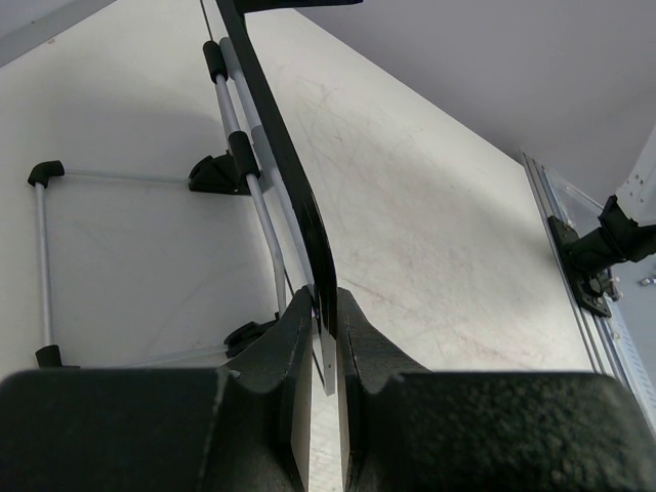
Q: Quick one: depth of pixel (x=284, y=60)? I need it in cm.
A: approximately 56.0 cm
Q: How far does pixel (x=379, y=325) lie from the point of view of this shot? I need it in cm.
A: approximately 36.9 cm
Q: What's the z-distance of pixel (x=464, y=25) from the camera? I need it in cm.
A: approximately 71.1 cm
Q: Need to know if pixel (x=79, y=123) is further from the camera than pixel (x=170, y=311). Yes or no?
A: yes
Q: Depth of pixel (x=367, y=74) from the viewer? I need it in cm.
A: approximately 68.3 cm
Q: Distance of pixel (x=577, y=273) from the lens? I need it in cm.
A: approximately 64.5 cm
